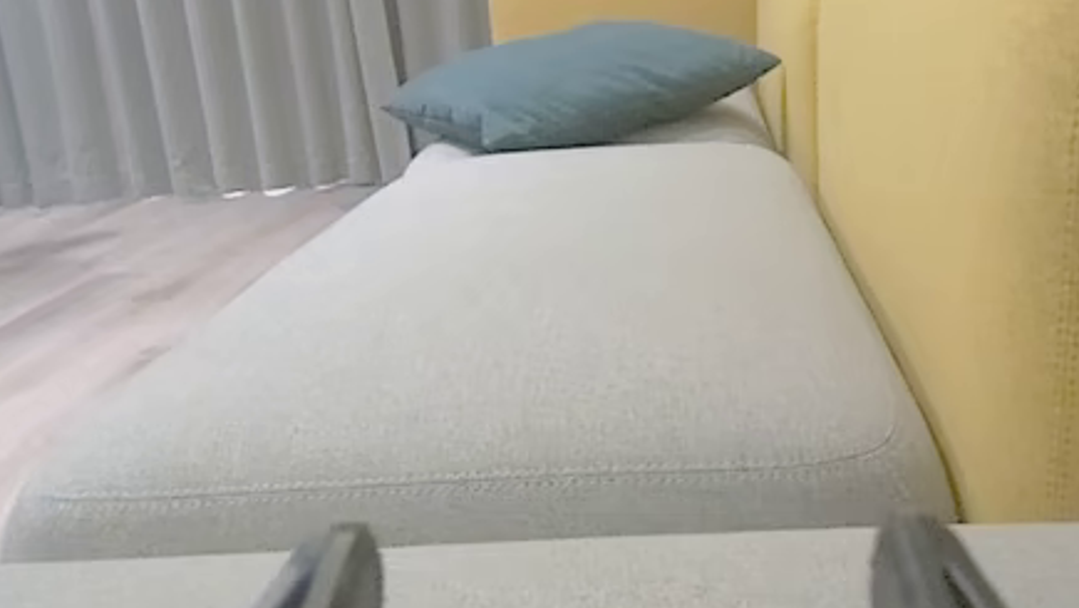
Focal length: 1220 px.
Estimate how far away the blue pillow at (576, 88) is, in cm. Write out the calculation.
True size: about 52.9 cm
Edge pixels: (409, 126), (755, 48)
Size in pixels = sqrt((755 - 409)^2 + (126 - 48)^2) = 355 px
Depth = focal length * true size / size in pixels = 1220 * 52.9 / 355 = 181.8 cm
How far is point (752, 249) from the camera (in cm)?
101.9
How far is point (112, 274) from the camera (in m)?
2.849
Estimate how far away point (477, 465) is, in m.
0.677
